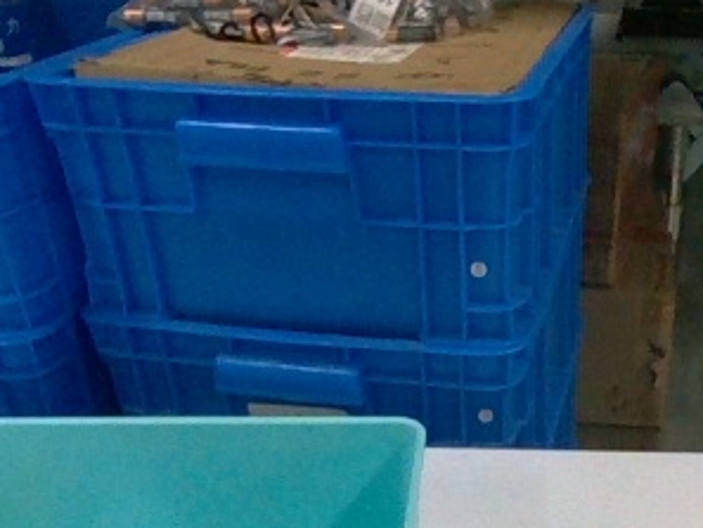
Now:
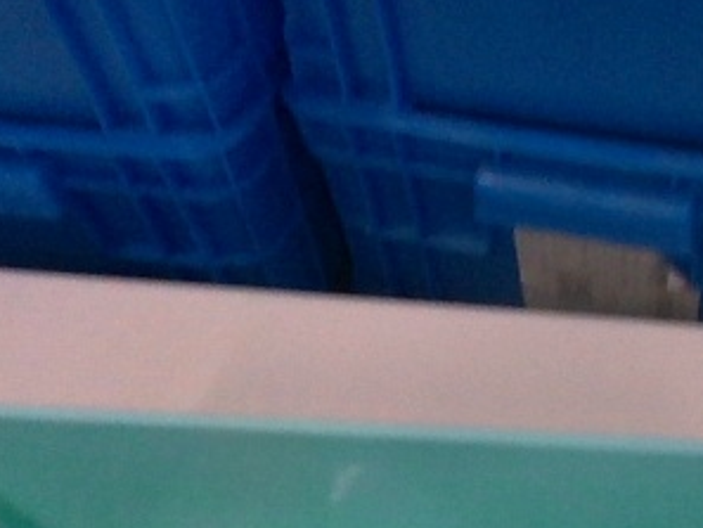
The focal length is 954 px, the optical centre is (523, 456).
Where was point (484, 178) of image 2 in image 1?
[219, 360]
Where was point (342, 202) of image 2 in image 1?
[122, 393]
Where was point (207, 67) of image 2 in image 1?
[25, 285]
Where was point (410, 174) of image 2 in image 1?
[170, 365]
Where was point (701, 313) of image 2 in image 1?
hidden
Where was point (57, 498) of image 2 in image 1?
out of view
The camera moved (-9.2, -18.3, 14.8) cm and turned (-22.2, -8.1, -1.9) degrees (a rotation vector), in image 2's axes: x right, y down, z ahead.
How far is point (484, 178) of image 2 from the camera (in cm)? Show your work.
Match in image 1: (219, 360)
Lens distortion: small
With the camera's turn undone = (219, 360) rotated by (22.2, 8.1, 1.9) degrees = (346, -48)
Parallax in y = -48 - 178 = -226 px
Pixels from centre = -48 - 456 = -504 px
Depth = (focal length · move down - pixels from centre · move ahead) / parallax = (954 · (-18.3) - (-504) · 14.8) / (-226) = (-17458.2 - (-7459.2)) / (-226) = -9999 / (-226) = 44.2 cm
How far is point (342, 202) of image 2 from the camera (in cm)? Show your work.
Match in image 1: (122, 393)
Lens distortion: small
With the camera's turn undone = (122, 393) rotated by (22.2, 8.1, 1.9) degrees = (249, -8)
Parallax in y = -8 - 202 = -210 px
Pixels from centre = -8 - 456 = -464 px
Depth = (focal length · move down - pixels from centre · move ahead) / parallax = (954 · (-18.3) - (-464) · 14.8) / (-210) = (-17458.2 - (-6867.2)) / (-210) = -10591 / (-210) = 50.4 cm
